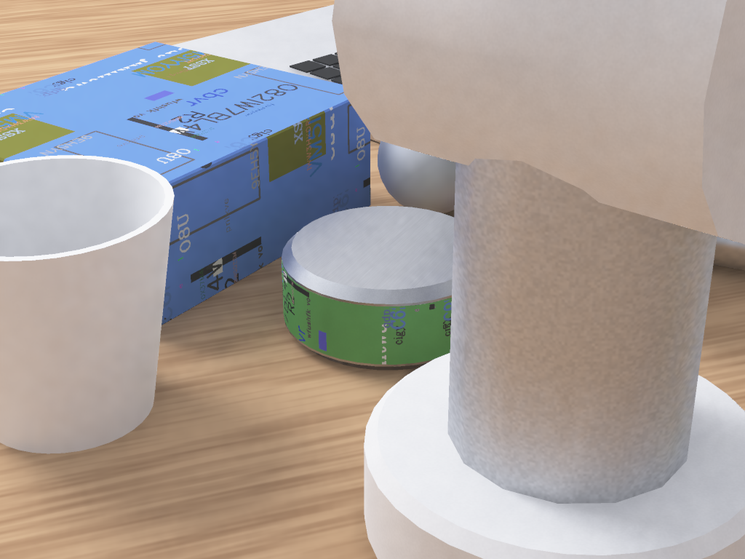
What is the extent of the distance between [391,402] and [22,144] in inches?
8.85

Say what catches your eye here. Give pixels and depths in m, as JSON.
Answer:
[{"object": "can", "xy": [372, 287], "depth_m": 0.473}]

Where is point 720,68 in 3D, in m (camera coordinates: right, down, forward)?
(0.074, -0.045, 0.269)

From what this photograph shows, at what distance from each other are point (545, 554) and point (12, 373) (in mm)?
188

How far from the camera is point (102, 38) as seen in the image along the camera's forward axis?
0.882 meters

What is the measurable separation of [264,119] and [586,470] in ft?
0.876

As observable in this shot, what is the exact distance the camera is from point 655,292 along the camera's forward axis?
1.078 feet

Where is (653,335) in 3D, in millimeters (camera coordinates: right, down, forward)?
(74, 15, 335)

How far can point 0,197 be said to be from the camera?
0.462 meters

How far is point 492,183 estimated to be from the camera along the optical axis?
32.7 cm

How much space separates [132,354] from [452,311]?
0.125 m

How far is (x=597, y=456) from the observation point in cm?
34.9

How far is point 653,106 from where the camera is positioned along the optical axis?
0.276 meters

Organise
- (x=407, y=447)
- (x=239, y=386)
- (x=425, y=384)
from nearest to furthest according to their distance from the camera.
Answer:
(x=407, y=447)
(x=425, y=384)
(x=239, y=386)

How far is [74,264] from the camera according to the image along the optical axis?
396 millimetres

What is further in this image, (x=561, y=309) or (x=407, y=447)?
(x=407, y=447)

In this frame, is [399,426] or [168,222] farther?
[168,222]

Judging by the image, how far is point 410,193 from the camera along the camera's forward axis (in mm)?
594
